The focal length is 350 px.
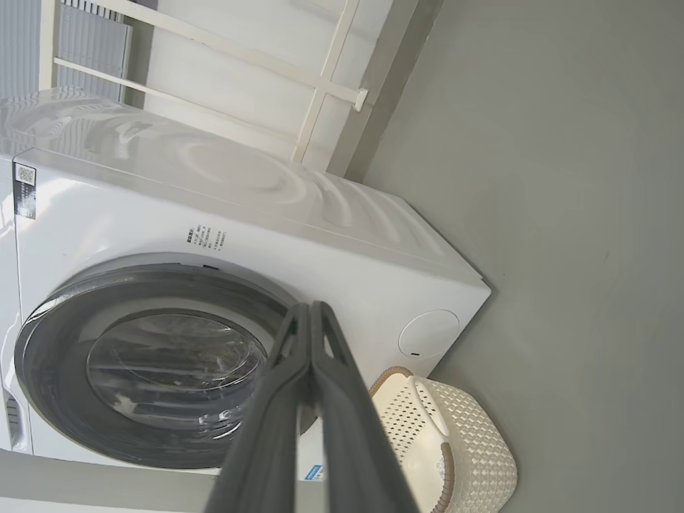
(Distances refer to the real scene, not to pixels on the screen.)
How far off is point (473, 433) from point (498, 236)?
313 mm

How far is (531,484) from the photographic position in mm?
456

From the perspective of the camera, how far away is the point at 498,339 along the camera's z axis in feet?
1.83

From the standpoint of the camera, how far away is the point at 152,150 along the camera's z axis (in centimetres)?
44.2

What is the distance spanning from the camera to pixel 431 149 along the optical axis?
857 mm

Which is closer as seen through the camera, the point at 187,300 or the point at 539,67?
the point at 187,300

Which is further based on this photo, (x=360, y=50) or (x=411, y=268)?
(x=360, y=50)

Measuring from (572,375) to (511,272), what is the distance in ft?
0.55

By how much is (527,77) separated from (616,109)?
20.0 cm

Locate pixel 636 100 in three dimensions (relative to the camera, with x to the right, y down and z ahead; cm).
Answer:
(35.3, -18.8, 44.8)

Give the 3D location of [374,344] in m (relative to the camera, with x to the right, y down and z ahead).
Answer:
(0.050, 0.143, 0.573)

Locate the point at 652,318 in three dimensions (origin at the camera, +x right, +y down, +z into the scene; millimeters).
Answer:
(318, 64, 388)

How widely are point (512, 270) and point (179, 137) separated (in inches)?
21.96

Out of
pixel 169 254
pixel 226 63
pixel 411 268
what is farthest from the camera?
pixel 226 63

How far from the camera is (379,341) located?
0.57m

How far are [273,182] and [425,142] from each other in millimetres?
509

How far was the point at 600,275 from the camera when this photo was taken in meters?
0.45

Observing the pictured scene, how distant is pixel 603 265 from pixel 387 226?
270mm

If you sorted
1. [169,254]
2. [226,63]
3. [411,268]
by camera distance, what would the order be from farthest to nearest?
[226,63] → [411,268] → [169,254]

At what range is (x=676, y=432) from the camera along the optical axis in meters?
0.34

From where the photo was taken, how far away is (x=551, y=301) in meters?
0.49

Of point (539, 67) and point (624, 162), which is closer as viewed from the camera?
point (624, 162)

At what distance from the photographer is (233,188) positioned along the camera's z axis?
17.44 inches
